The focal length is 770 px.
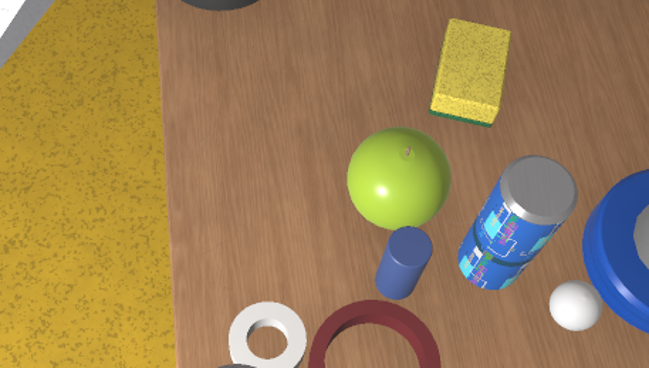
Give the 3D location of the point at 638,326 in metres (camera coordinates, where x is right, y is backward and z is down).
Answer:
(0.251, -0.610, 0.113)

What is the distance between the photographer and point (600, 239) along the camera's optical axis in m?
0.615

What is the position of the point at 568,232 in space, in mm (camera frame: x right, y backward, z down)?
(208, -654, 41)

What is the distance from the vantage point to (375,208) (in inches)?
23.42

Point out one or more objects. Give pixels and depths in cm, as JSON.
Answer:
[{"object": "can", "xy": [517, 220], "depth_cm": 51.5}, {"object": "cylinder", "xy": [404, 262], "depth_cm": 55.3}]

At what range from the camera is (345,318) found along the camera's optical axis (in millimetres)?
579

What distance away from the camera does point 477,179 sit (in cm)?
67.2

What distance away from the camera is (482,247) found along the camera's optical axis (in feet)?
1.883

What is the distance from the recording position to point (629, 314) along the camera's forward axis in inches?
23.85

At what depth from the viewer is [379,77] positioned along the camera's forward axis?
71.6 centimetres

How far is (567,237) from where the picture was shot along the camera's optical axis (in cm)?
65.2
